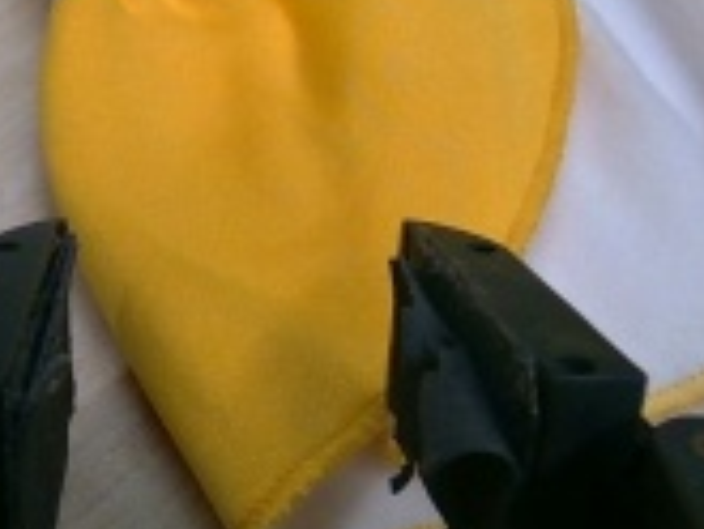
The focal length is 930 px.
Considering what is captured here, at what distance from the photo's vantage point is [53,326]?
7.9 centimetres

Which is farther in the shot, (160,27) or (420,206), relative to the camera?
(160,27)

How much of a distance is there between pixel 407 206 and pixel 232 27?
0.047 metres

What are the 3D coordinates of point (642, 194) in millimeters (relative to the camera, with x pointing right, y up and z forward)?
(43, 11, 155)

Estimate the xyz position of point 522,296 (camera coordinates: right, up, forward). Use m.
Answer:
(0.014, -0.003, 0.086)

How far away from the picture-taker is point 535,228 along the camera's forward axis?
0.145 metres

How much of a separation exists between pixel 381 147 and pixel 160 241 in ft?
0.106

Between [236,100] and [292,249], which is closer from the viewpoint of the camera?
[292,249]

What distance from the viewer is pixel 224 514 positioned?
0.108m

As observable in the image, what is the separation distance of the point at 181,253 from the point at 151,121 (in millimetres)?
27

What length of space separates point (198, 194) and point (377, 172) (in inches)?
0.89

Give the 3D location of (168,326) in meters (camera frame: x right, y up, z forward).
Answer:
(-0.020, -0.007, 0.101)

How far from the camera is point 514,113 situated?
145mm

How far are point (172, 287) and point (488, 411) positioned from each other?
0.040 meters

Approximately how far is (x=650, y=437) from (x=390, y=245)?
0.151 feet

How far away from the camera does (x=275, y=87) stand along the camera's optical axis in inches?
5.46

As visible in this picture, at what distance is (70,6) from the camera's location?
0.456ft

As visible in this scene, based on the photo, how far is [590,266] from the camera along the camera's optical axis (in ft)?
0.475

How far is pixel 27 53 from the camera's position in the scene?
5.51 inches

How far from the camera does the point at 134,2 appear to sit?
143 mm

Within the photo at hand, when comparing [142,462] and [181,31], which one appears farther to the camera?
[181,31]
